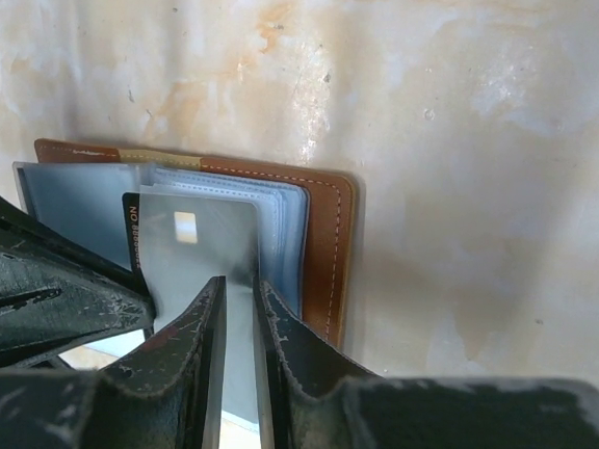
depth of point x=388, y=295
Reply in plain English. Estimated at 0.134 meters.
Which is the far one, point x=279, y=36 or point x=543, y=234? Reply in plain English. Looks like point x=279, y=36.
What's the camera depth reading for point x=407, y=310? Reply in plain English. The camera is 0.132 meters from point x=407, y=310.
